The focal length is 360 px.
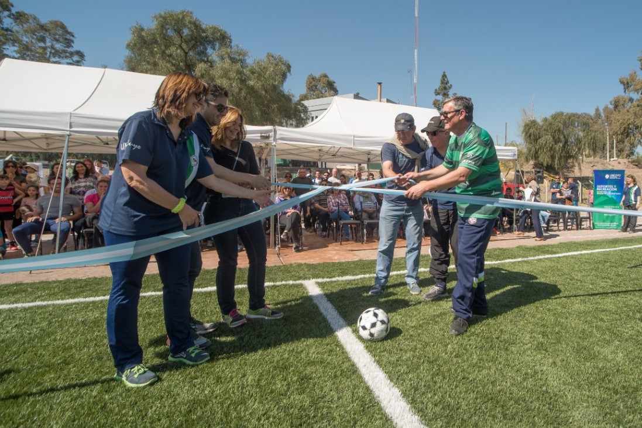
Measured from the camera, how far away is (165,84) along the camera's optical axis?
2.40 m

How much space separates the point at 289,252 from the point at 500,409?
600cm

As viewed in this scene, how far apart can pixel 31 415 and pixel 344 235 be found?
850 cm

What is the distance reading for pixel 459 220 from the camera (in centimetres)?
352

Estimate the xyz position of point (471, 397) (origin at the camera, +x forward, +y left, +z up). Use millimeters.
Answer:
(2309, -976, -1190)

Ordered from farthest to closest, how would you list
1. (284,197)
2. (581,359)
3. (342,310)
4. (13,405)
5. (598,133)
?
(598,133), (284,197), (342,310), (581,359), (13,405)

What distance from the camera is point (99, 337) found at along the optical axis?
10.7 ft

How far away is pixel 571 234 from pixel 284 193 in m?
8.84

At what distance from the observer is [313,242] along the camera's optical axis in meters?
9.30

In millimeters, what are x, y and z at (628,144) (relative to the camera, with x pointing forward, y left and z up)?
(43000, -37127, 8451)

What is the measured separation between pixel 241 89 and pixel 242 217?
981 inches

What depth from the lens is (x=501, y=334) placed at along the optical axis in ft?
10.7

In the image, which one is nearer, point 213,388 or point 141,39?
point 213,388

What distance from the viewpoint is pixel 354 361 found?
280 centimetres

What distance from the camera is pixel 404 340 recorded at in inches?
125

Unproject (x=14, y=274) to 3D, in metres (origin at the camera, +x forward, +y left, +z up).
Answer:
(5.91, 5.09, -1.01)

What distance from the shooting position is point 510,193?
643 inches

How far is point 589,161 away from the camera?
4488cm

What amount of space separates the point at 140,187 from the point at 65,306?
2.92m

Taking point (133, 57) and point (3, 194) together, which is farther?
point (133, 57)

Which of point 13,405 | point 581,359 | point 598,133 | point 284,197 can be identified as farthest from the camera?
point 598,133

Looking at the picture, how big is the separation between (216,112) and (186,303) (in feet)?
5.30
